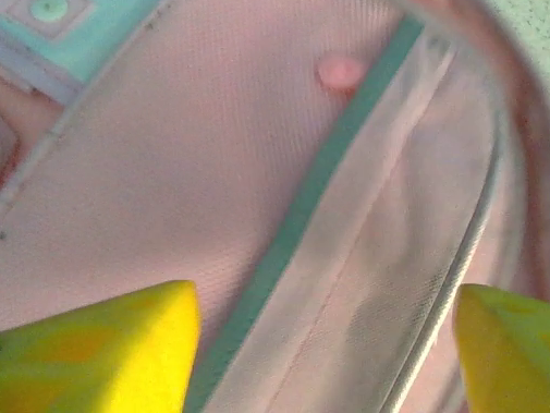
Operator: Tell me the distance from the viewpoint to the pink backpack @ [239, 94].
Robot: 17.8 cm
Operator: Along the approach direction, how far is the green strip past the fingertips?
Robot: 3.0 cm
Operator: in gripper-cam coordinates, is the pink backpack an up move or a down move?
Robot: up
Operator: Based on the wrist camera, what up or down move of the end effector aligns it with the green strip?
Robot: down by 6.4 cm
Operator: Measure the sideways offset of the pink backpack from the jaws.
Robot: left by 3.7 cm
